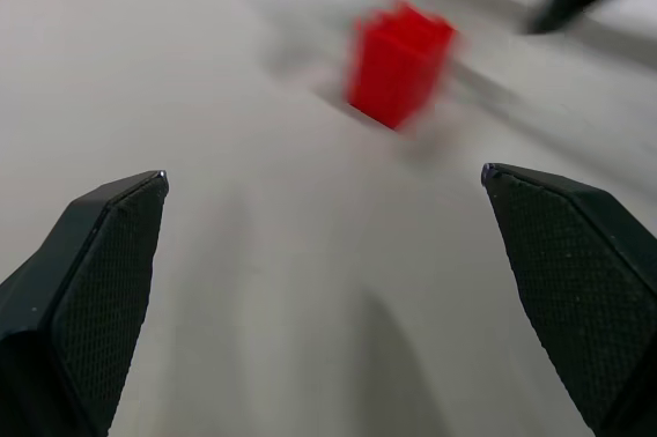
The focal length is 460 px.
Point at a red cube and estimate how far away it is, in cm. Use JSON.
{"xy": [400, 64], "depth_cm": 17.9}
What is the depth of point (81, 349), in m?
0.06
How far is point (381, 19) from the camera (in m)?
0.18
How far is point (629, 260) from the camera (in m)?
0.06
